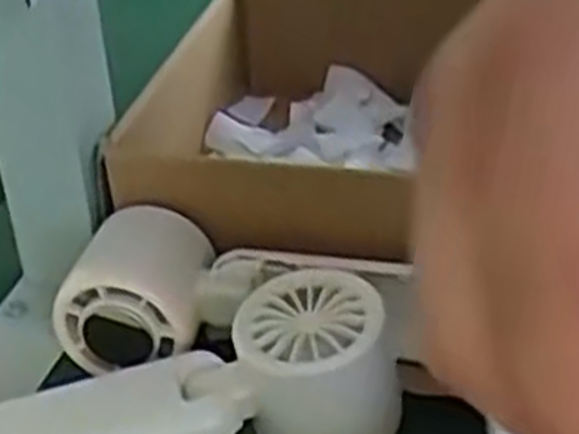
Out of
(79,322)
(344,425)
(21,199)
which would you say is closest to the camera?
(344,425)

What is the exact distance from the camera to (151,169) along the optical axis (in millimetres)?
440

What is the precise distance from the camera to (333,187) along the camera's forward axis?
416mm

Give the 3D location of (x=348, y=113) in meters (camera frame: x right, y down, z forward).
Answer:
(0.032, -0.056, 0.583)

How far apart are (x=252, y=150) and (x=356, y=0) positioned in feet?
0.369

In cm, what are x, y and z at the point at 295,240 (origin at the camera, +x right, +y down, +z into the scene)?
(0.2, 1.0, 43.7)

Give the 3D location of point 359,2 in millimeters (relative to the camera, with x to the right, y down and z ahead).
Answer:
(38, -118, 599)

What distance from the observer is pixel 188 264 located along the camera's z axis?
17.25 inches

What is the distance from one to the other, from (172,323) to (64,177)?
0.092 meters

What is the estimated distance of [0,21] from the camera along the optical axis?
422 millimetres

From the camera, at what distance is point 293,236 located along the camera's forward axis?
0.436m

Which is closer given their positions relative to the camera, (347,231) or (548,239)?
(548,239)

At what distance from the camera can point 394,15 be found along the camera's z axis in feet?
1.953

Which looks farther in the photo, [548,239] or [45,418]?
[45,418]

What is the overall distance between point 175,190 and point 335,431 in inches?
5.00

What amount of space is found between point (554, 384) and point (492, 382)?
0.012 meters

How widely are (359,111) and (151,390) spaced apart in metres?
0.246

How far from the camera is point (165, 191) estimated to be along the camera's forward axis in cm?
44.4

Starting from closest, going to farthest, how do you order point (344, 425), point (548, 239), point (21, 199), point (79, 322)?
point (548, 239), point (344, 425), point (79, 322), point (21, 199)

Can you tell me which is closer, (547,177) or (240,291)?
(547,177)

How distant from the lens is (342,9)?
1.982 ft

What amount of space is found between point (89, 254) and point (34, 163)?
5.3 centimetres

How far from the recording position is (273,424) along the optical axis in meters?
0.383
